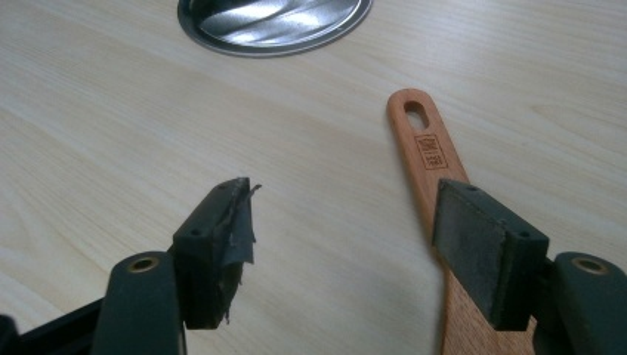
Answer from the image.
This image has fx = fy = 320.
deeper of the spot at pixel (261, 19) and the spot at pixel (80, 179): the spot at pixel (261, 19)
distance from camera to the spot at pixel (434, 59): 20.1 cm
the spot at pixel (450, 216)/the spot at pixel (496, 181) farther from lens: the spot at pixel (496, 181)
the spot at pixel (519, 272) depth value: 6.6 cm
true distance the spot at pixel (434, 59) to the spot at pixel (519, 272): 16.7 cm
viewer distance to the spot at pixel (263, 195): 15.8 cm
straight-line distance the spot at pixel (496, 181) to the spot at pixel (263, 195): 11.3 cm
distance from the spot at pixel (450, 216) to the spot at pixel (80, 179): 17.9 cm
